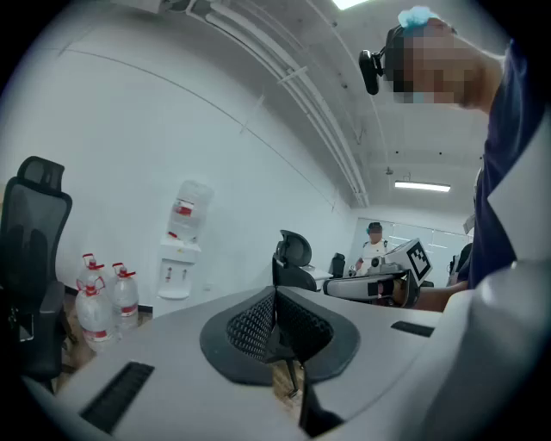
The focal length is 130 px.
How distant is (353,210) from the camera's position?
156.71 inches

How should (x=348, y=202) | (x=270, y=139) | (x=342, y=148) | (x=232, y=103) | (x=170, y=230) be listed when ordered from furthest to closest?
1. (x=348, y=202)
2. (x=342, y=148)
3. (x=270, y=139)
4. (x=232, y=103)
5. (x=170, y=230)

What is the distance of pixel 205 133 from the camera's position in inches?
40.56

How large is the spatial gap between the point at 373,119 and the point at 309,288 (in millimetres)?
3173

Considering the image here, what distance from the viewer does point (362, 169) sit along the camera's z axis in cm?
285.5

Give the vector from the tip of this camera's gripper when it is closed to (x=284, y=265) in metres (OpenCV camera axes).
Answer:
(0.047, 0.209, 0.637)

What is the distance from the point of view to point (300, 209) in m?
2.179

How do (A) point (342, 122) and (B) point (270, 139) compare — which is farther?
(A) point (342, 122)

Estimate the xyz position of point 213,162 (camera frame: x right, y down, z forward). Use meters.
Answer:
(-0.605, -0.586, 1.146)

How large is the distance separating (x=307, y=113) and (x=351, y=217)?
354.6 centimetres

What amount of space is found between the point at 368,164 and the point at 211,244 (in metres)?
3.875

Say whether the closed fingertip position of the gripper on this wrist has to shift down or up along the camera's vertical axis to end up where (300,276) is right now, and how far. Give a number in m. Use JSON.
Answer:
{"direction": "down", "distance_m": 0.232}

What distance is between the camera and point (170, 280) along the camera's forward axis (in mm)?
769

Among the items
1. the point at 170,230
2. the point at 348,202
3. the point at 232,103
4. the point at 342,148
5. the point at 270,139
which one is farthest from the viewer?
the point at 348,202

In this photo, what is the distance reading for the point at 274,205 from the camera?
175.9 cm

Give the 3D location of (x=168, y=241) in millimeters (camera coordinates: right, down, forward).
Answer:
(-767, 143, 772)

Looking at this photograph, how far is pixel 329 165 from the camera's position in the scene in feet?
9.006

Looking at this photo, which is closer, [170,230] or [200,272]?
[170,230]

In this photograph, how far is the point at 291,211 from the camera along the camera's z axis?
6.633ft

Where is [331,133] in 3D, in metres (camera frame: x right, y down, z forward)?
(0.901, -1.401, 1.744)

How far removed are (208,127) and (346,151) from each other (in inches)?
83.13

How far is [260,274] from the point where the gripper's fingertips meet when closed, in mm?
1785

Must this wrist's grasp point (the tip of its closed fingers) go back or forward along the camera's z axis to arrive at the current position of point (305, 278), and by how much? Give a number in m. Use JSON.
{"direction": "forward", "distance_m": 0.494}

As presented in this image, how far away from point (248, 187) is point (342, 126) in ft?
7.837

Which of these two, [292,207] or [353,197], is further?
[353,197]

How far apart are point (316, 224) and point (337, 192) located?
4.062ft

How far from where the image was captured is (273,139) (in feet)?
5.253
